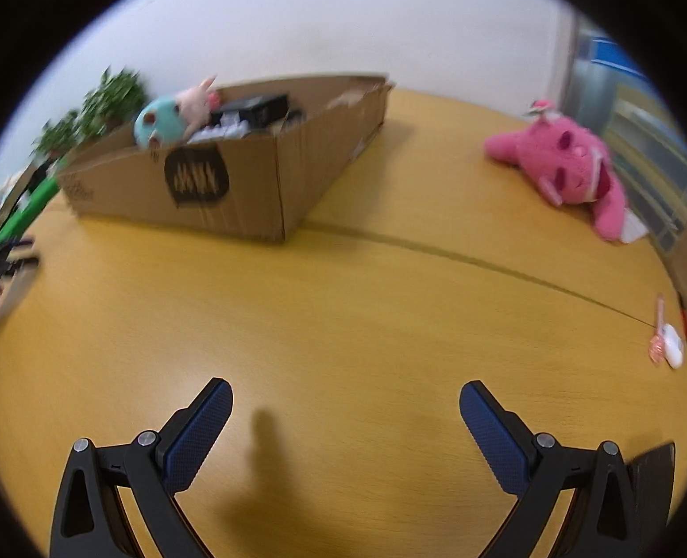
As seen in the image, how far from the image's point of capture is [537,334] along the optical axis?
0.144 metres

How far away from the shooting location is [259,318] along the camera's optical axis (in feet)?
0.505

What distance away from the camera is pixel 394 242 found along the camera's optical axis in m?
0.199

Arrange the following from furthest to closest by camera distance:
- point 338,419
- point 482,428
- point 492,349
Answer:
point 492,349 > point 338,419 > point 482,428

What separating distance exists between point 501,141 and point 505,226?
193 millimetres

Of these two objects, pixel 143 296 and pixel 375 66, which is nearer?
pixel 143 296

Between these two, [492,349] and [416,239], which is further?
[416,239]

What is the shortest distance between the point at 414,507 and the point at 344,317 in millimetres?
109

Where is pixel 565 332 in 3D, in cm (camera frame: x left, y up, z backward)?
(-15.9, -3.4, -14.3)

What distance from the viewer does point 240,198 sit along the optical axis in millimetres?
169

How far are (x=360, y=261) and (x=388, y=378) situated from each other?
84 millimetres

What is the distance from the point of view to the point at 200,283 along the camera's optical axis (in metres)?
0.173

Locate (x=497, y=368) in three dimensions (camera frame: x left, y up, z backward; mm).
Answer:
(-88, -49, -130)

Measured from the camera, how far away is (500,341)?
14.2 centimetres

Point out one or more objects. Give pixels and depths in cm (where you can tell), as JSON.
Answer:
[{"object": "teal plush", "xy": [160, 122]}, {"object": "cardboard box", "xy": [237, 188], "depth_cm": 16.3}, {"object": "table", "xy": [343, 312], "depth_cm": 15.7}, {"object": "pink plush", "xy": [569, 171]}]

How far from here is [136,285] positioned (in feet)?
0.568

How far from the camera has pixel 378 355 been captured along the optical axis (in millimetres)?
139

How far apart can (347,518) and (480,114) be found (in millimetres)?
836
